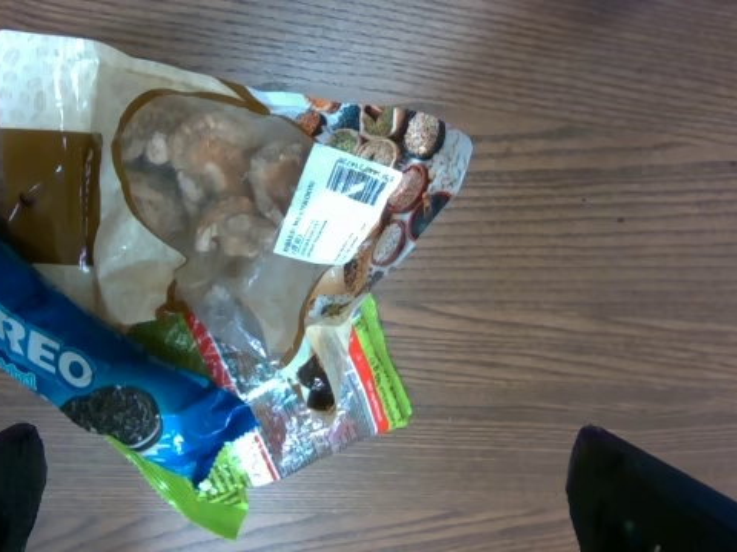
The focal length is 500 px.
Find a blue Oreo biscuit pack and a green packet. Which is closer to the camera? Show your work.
Blue Oreo biscuit pack: pixel (135, 399), depth ≈ 22.8 cm
Green packet: pixel (300, 436), depth ≈ 29.1 cm
Comparison: 22.8 < 29.1
Closer to the camera: blue Oreo biscuit pack
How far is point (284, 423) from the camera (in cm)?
28.8
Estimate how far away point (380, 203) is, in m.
0.204
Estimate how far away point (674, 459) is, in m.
0.395
